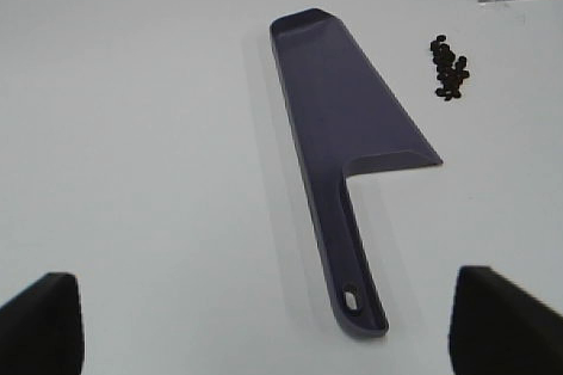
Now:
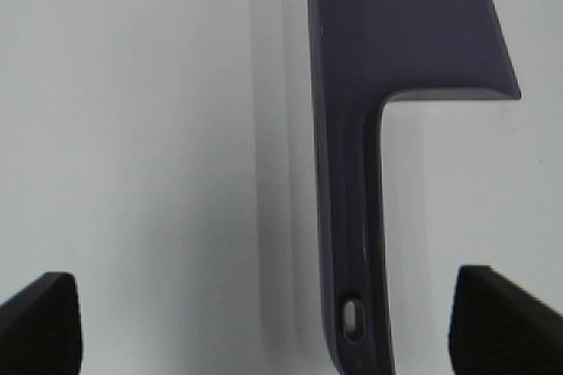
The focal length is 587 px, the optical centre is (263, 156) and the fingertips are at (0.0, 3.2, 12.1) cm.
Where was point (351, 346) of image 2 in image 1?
[353, 317]
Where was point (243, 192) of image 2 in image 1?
[263, 233]
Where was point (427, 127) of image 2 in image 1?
[383, 188]
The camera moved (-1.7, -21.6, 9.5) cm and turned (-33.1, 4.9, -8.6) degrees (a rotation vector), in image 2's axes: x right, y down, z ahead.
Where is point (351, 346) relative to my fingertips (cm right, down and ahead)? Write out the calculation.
In image 1: (353, 317)
Lens distortion: small
With the camera's turn undone = (353, 317) rotated by (33.1, -4.9, 8.6) degrees = (303, -23)
Shift in y = -23 − 346 = -369 px
Pixels from centre = -23 − 156 = -179 px
Depth = (focal length × move down − pixels from centre × move ahead) ÷ shift = (587 × (-21.6) − (-179) × 9.5) ÷ (-369) = (-12679.2 − (-1700.5)) ÷ (-369) = -10978.7 ÷ (-369) = 29.8 cm
Right of the camera = (x − centre x) × depth ÷ focal length = (351 − 263) × 29.8 ÷ 587 = 4.5 cm
Down from the camera = (y − centre y) × depth ÷ focal length = (346 − 156) × 29.8 ÷ 587 = 9.6 cm
Offset = (right, down, depth) − fingertips = (4.5, 9.6, 29.8) − (0.0, 3.2, 12.1) = (4.5, 6.4, 17.7) cm
Between the fingers? no
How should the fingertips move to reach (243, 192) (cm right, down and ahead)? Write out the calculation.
In image 1: (263, 233)
Lens distortion: small
With the camera's turn undone = (263, 233) rotated by (33.1, -4.9, 8.6) degrees = (224, -130)
Shift in y = -130 − 192 = -322 px
Pixels from centre = -130 − 156 = -286 px
Depth = (focal length × move down − pixels from centre × move ahead) ÷ shift = (587 × (-21.6) − (-286) × 9.5) ÷ (-322) = (-12679.2 − (-2717)) ÷ (-322) = -9962.2 ÷ (-322) = 30.9 cm
Right of the camera = (x − centre x) × depth ÷ focal length = (243 − 263) × 30.9 ÷ 587 = -1.1 cm
Down from the camera = (y − centre y) × depth ÷ focal length = (192 − 156) × 30.9 ÷ 587 = 1.9 cm
Offset = (right, down, depth) − fingertips = (-1.1, 1.9, 30.9) − (0.0, 3.2, 12.1) = (-1.1, -1.3, 18.8) cm
Between the fingers? no
